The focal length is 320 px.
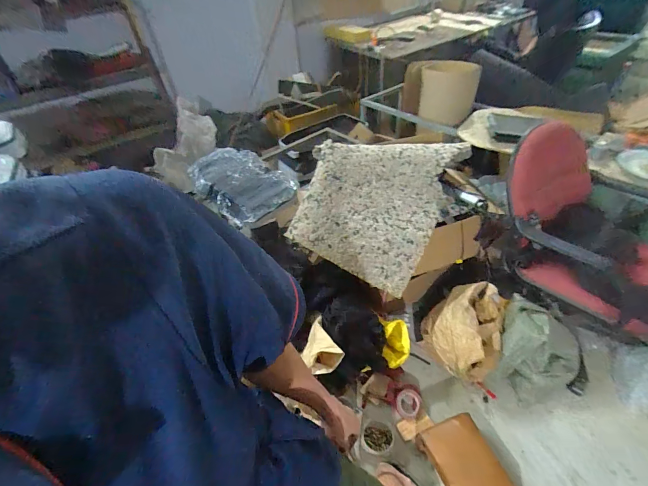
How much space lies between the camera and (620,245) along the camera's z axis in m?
1.243

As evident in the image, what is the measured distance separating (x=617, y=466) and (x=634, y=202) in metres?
1.103

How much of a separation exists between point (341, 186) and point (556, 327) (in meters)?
1.091

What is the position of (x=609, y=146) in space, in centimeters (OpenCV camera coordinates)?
(136.5, -46.2, 151.0)

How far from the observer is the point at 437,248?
5.035 ft

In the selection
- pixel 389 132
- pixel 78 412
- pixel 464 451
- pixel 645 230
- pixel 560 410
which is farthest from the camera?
pixel 389 132

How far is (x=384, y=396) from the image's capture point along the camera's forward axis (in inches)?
55.29

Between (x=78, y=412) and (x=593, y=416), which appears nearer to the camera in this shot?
(x=78, y=412)

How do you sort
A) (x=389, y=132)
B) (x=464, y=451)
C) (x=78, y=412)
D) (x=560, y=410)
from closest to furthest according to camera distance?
(x=78, y=412) → (x=464, y=451) → (x=560, y=410) → (x=389, y=132)

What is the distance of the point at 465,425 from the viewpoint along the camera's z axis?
121.1 cm

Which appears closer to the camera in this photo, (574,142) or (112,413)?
(112,413)

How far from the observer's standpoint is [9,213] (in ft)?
0.454

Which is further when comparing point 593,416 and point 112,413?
point 593,416

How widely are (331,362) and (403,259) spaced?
0.529 metres

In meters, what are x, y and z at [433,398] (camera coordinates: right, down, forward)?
(0.497, 0.705, 1.431)

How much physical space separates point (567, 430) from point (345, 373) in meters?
0.883

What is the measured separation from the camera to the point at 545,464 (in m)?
1.183

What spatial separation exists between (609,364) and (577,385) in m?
0.163

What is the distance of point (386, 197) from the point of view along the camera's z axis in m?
1.411

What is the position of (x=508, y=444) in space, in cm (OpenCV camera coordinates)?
(73.6, 80.4, 126.0)

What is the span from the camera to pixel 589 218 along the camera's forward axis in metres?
1.554

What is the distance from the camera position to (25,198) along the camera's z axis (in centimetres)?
14.4

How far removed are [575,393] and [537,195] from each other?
0.873 m
